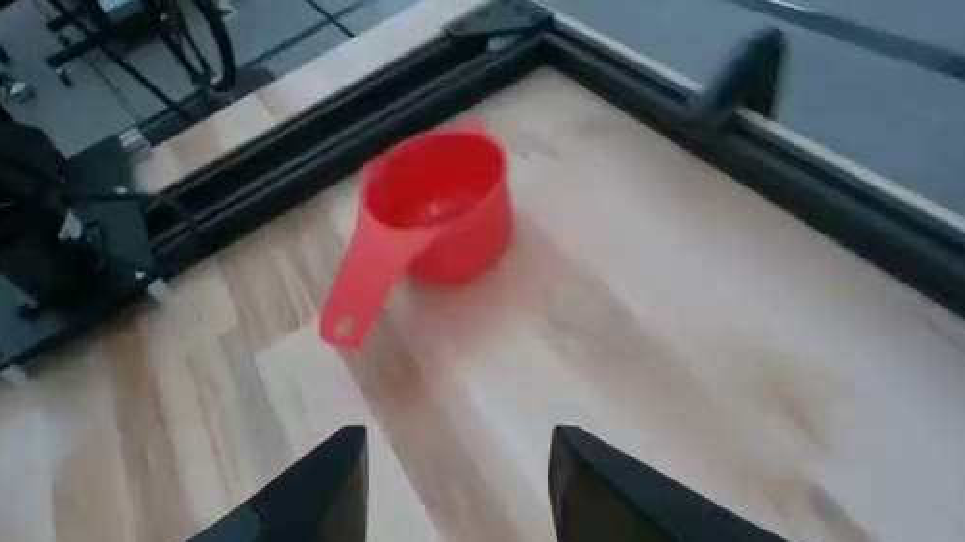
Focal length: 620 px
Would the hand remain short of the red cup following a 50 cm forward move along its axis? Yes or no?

no

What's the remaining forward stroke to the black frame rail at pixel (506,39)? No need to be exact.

39 cm

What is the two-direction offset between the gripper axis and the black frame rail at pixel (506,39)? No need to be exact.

right by 7 cm, up by 11 cm

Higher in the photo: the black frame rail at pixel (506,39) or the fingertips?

the black frame rail at pixel (506,39)

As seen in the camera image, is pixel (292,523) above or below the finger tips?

below

